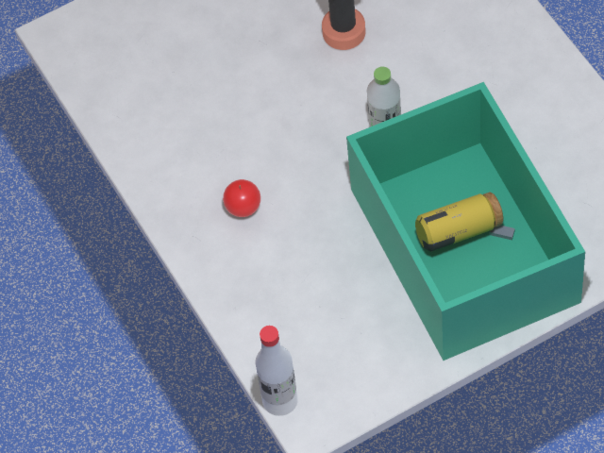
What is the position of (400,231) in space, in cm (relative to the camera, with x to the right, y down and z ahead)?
(16.4, 0.9, 359.8)

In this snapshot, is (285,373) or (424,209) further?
(424,209)

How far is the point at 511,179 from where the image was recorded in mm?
3776

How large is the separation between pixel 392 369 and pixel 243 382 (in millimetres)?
253

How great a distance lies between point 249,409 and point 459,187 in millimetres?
777

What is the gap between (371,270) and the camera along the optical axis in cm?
376.0

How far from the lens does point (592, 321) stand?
440.3 cm

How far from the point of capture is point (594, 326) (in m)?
4.397

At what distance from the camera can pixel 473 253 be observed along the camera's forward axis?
12.338 ft

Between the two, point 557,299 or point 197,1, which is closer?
point 557,299

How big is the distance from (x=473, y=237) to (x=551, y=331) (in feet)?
0.735

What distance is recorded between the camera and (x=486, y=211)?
3.722 m

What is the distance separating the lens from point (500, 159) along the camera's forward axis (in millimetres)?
3789

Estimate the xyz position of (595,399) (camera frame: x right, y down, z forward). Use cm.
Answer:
(58.2, 34.4, 431.0)

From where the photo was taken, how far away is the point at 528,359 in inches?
171.95

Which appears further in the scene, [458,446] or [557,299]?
[458,446]

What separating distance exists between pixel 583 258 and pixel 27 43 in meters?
1.167
